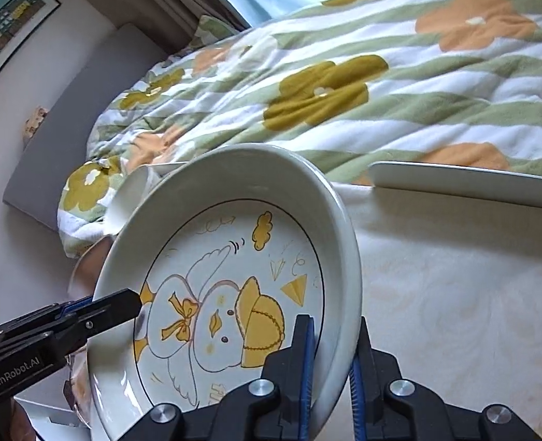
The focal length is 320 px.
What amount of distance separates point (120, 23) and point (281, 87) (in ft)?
4.407

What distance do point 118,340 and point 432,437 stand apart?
0.186 m

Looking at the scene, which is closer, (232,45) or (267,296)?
(267,296)

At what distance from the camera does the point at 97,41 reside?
4.377 ft

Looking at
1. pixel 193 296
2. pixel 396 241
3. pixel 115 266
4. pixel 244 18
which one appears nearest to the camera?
pixel 193 296

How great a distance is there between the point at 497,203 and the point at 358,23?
0.777 m

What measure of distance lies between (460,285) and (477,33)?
0.640m

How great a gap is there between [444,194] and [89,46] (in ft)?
5.973

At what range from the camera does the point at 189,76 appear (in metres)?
1.161

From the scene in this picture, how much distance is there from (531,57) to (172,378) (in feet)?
2.402

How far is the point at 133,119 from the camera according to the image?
1.149m

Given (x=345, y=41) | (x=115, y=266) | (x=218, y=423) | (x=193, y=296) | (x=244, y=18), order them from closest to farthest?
(x=218, y=423) < (x=193, y=296) < (x=115, y=266) < (x=345, y=41) < (x=244, y=18)

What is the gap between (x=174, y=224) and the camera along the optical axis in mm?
196

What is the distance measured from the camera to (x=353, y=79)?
0.637m

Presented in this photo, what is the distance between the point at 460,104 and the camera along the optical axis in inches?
18.03

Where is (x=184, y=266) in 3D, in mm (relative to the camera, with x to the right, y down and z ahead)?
(-53, 27, 185)

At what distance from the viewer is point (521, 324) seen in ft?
0.470

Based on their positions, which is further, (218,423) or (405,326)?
(405,326)

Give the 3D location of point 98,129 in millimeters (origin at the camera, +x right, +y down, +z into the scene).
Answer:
(-774, -405, 1218)

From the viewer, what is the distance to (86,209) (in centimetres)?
97.4

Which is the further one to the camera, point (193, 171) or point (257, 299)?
point (193, 171)

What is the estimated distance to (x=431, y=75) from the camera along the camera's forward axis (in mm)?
517

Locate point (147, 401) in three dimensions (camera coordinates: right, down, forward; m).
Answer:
(-0.072, 0.096, 0.145)
